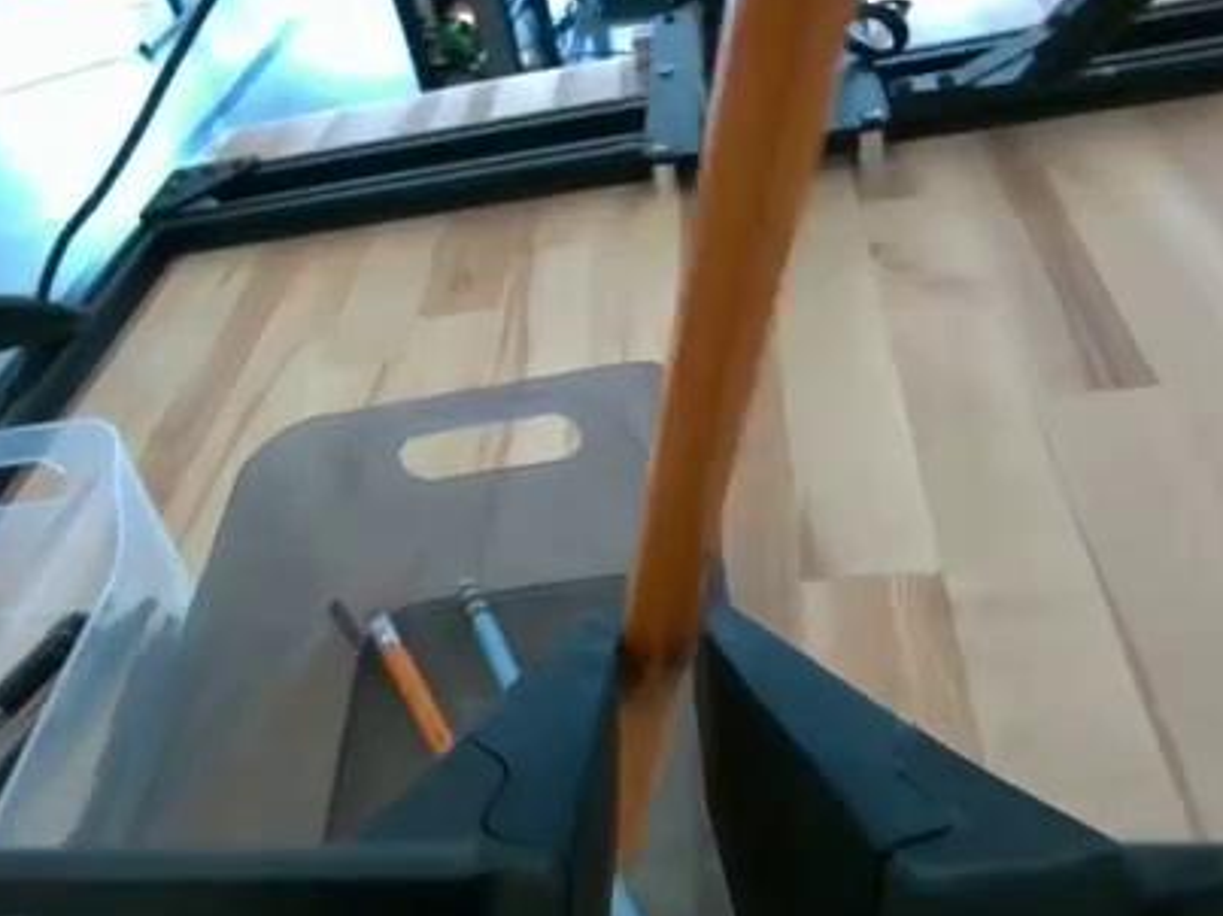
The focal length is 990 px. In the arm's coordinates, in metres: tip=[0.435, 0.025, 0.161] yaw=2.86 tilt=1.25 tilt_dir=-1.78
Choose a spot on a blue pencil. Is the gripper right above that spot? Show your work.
Blue pencil: pixel (487, 641)
Where the gripper would land: below the picture
Offset right in the picture ≈ -0.068 m
Offset up in the picture ≈ 0.146 m
Picture right, in the arm's axes = (cos(yaw), sin(yaw)) = (cos(2.86), sin(2.86)) = (-0.961, 0.278)
Picture up, in the arm's axes = (-sin(yaw), cos(yaw)) = (-0.278, -0.961)
Move = offset right * picture right + offset up * picture up = -0.068 * (-0.961, 0.278) + 0.146 * (-0.278, -0.961) = (0.025, -0.159) m
Goal = tip + move = (0.435, 0.025) + (0.025, -0.159) = (0.460, -0.134) m
Distance to move = sqrt(0.025^2 + (-0.159)^2) = 0.161 m
Lined up (within 0.02 m)? 0.161 >= 0.02, so no
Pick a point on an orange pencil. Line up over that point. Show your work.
Orange pencil: pixel (405, 680)
Where the gripper would land: below the picture
Offset right in the picture ≈ -0.095 m
Offset up in the picture ≈ 0.134 m
Picture right, in the arm's axes = (cos(yaw), sin(yaw)) = (cos(2.86), sin(2.86)) = (-0.961, 0.278)
Picture up, in the arm's axes = (-sin(yaw), cos(yaw)) = (-0.278, -0.961)
Move = offset right * picture right + offset up * picture up = -0.095 * (-0.961, 0.278) + 0.134 * (-0.278, -0.961) = (0.054, -0.155) m
Goal = tip + move = (0.435, 0.025) + (0.054, -0.155) = (0.489, -0.130) m
Distance to move = sqrt(0.054^2 + (-0.155)^2) = 0.164 m
Lined up before moving (within 0.02 m)? 0.164 >= 0.02, so no
